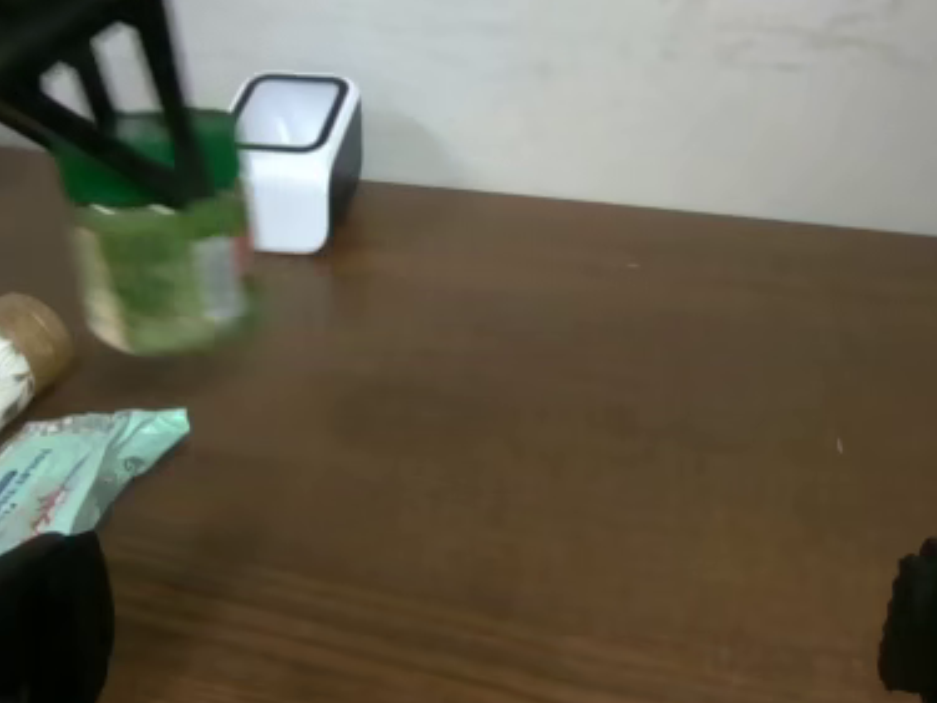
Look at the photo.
Q1. After a pan to centre the jar that stops halfway, on which side of centre does the jar remain, right or left?
A1. left

Q2. If a wipe transition reveals the image starting from the left edge, is the gripper revealed after or before the packet at x=63, y=464?
A2. after

